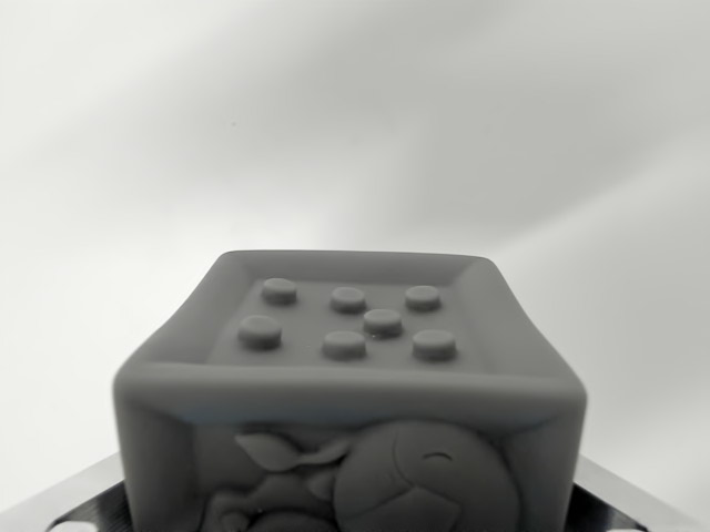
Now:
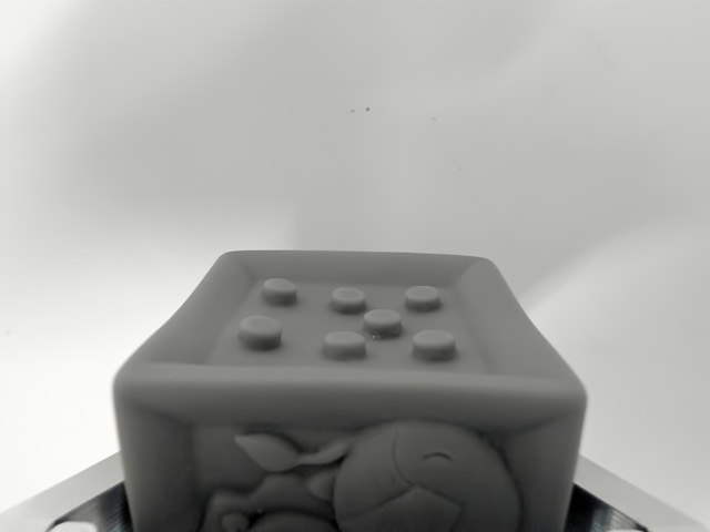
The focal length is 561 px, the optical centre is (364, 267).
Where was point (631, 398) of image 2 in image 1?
hidden
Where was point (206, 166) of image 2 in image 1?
[119, 138]
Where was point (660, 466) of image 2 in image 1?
hidden
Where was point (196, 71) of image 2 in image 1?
[124, 75]
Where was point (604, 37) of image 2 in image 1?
[389, 113]
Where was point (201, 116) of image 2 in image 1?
[121, 105]
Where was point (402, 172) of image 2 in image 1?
[251, 170]
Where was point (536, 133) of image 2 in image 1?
[341, 165]
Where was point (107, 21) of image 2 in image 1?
[70, 30]
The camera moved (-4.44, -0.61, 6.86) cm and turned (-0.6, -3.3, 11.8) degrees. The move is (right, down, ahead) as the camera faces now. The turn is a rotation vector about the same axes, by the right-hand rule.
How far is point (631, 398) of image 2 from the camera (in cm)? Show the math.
Same point in image 1: hidden, so can't triangulate
Depth ≈ 15.2 cm
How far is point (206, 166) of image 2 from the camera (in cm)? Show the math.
Same point in image 1: (119, 138)
Lens distortion: small
Without the rotation = (119, 138) rotated by (0.6, 3.3, -11.8) degrees = (135, 183)
Parallax in x = 135 - 206 = -71 px
Pixels from centre = 135 - 364 = -229 px
Depth = (focal length * move right - pixels from centre * move ahead) / parallax = (561 * (-4.44) - (-229) * 6.86) / (-71) = (-2490.84 - (-1570.94)) / (-71) = -919.9 / (-71) = 13.0 cm
